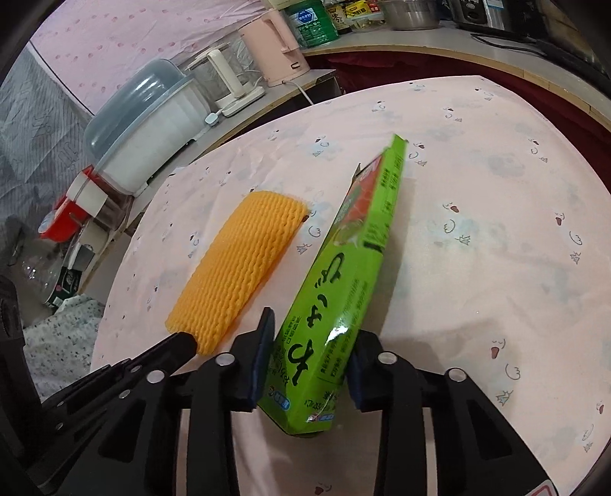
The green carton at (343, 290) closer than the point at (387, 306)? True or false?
True.

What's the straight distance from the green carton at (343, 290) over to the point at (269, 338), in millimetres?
39 millimetres.

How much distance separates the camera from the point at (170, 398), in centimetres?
6.0 centimetres.

